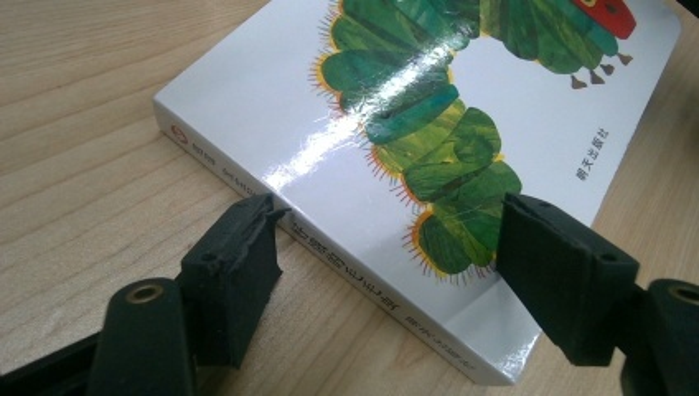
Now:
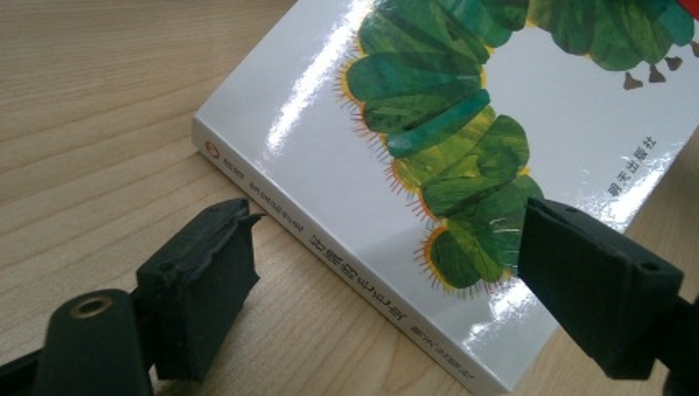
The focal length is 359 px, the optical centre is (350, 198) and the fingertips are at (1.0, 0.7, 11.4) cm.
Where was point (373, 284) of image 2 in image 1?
[361, 274]
